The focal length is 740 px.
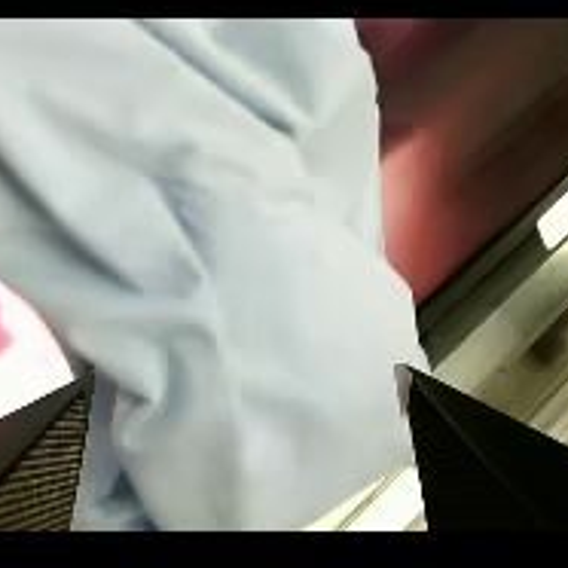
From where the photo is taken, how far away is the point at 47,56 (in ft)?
0.971

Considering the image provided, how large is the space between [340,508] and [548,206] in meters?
0.248

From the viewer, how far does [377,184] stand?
1.322ft

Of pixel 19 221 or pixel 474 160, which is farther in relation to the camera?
pixel 474 160

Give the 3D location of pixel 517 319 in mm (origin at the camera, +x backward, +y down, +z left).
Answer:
(-495, 23, -154)

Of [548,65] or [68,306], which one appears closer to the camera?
[68,306]

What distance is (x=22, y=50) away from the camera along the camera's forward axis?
0.290 m

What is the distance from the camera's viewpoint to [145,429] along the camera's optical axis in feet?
1.104

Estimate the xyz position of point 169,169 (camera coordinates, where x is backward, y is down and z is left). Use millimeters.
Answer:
(-331, -52, 52)

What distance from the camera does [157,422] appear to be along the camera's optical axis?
0.338m

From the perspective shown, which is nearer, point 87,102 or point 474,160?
point 87,102

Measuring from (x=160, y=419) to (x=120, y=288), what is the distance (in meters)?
0.064

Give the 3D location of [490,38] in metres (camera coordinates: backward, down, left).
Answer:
(-0.441, -0.145, -0.121)

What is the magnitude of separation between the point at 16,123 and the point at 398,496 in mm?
305

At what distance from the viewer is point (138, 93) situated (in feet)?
1.049

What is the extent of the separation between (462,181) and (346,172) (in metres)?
0.100

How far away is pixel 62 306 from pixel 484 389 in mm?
291

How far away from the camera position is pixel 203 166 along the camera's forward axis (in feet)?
1.099

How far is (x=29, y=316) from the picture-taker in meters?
0.310

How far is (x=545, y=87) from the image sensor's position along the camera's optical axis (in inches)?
18.85

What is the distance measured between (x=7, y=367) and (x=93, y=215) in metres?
0.075
